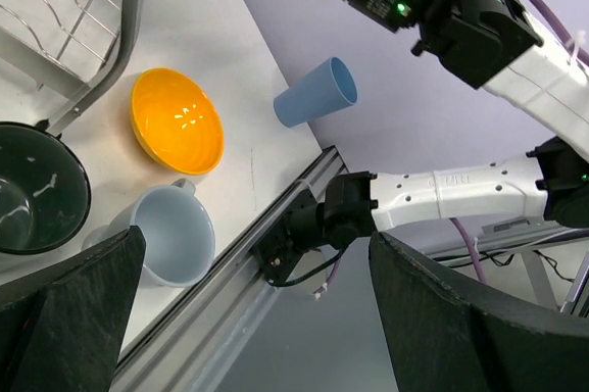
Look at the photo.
Q1. If you pull the dark mug at <12, 199> toward the centre of the photo, on which side of it are you, right or left?
A1. right

Q2. Suppose two copies of the pale grey-blue mug at <165, 240> slid sideways at the same speed in opposite directions. Which way, left or right, is the one that exits the photo last going?
A2. right

Q3. Scanning this image left to right, as in English, would you reach the dark mug at <12, 199> before or after the centre?
A3. before

Q4. If depth keying removed only the more distant of the dark mug at <12, 199> and the blue cup, would the blue cup stay in the picture?
A4. no

Q5. Which of the pale grey-blue mug at <165, 240> or the blue cup survives longer if the picture is cropped upward from its bottom?
A5. the blue cup

Q6. Which way in the image should the blue cup be dragged so it ends up nearer the pale grey-blue mug at <165, 240>, right or left?
A6. left

